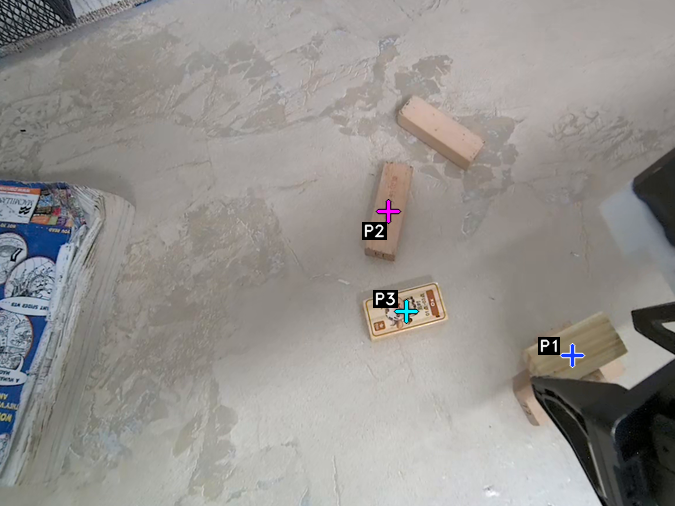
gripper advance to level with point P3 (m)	0.188
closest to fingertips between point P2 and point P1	point P1
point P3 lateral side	right
